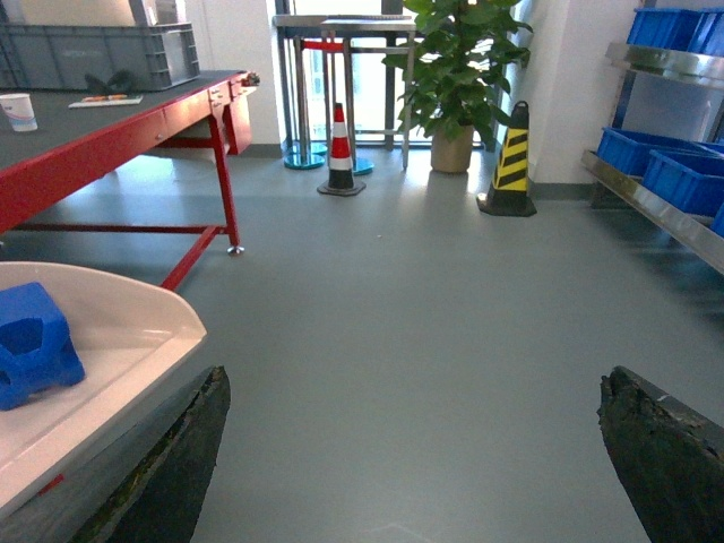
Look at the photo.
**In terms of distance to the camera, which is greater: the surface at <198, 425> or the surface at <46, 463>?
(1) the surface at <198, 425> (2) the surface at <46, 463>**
(2)

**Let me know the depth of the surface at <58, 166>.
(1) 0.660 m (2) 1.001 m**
(2)

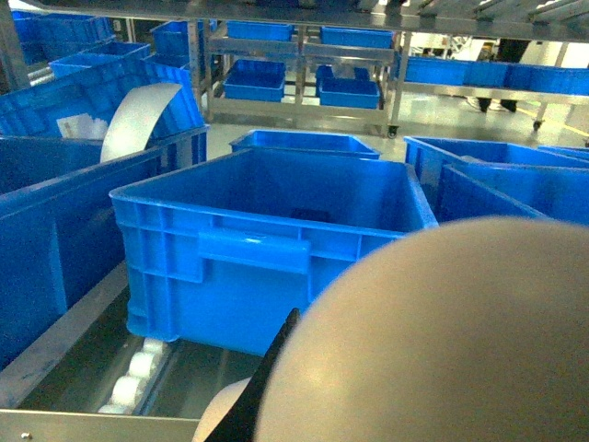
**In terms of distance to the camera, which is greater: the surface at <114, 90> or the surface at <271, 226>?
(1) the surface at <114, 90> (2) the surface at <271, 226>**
(1)

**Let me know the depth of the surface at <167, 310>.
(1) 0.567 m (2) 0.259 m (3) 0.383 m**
(3)

